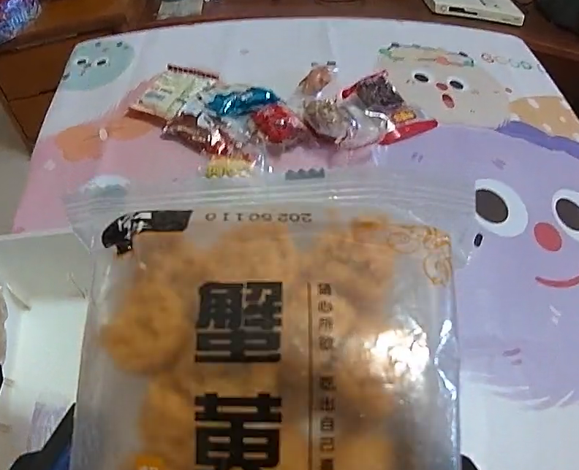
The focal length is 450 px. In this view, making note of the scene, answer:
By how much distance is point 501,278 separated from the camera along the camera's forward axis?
0.352 metres

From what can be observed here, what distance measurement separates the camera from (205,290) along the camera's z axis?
9.0cm

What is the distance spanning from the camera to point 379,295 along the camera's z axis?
8.9 cm

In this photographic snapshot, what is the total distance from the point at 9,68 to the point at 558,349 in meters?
1.343

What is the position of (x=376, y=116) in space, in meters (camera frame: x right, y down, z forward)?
(0.087, -0.119, 0.432)

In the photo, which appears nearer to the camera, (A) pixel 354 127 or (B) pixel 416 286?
(B) pixel 416 286

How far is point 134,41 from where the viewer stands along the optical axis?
0.544 meters

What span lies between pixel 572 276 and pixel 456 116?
21.2cm

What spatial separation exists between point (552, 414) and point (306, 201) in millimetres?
310

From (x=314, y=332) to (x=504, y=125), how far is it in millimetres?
472

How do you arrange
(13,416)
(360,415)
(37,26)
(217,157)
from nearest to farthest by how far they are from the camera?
(360,415)
(13,416)
(217,157)
(37,26)

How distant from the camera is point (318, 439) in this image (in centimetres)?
7.7

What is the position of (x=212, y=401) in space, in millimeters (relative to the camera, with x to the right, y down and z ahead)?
(-14, 31, 80)

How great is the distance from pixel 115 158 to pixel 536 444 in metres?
0.455

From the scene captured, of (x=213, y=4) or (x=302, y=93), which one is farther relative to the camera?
(x=213, y=4)

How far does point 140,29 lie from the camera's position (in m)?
1.101

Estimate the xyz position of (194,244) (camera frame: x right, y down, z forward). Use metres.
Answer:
(-0.021, 0.002, 0.095)

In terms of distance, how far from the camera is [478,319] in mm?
332

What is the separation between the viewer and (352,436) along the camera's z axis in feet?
0.254

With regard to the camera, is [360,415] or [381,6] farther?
[381,6]

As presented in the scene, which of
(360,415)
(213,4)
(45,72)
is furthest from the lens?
(213,4)

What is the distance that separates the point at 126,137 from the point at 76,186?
7.5cm

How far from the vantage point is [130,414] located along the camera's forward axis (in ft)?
0.261
